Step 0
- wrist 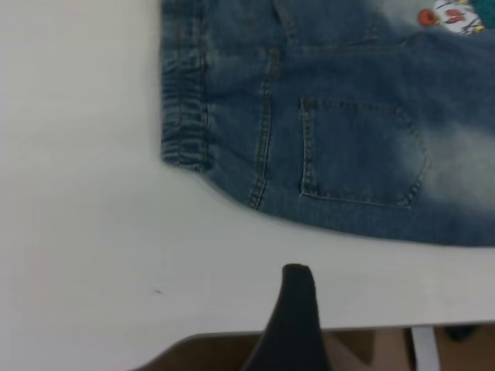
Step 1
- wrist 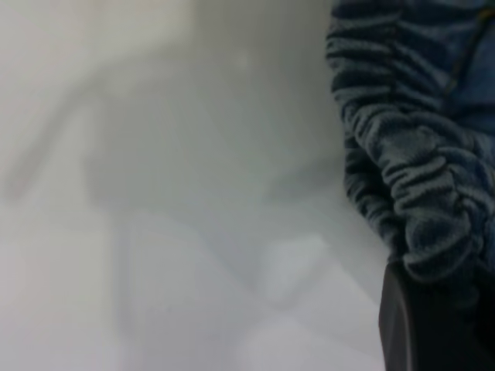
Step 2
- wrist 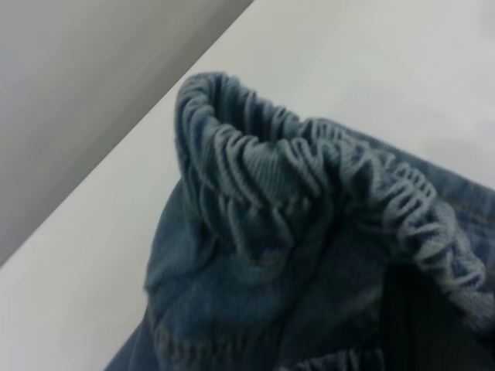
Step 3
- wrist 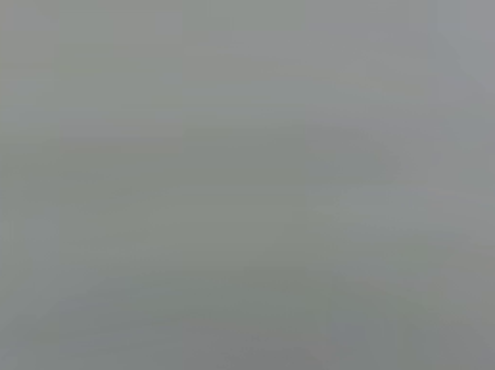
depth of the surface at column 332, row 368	37.3 centimeters
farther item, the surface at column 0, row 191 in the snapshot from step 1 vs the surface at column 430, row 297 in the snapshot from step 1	the surface at column 0, row 191 in the snapshot from step 1
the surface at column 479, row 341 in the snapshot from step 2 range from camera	8.9 centimeters
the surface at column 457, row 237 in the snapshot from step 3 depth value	39.8 centimeters
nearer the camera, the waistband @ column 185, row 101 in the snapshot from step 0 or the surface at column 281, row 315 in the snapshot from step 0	the surface at column 281, row 315 in the snapshot from step 0
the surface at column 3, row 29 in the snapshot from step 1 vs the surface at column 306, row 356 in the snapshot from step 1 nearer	the surface at column 3, row 29 in the snapshot from step 1
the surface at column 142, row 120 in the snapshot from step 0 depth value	39.9 centimeters
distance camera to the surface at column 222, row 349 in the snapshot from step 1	29.6 centimeters
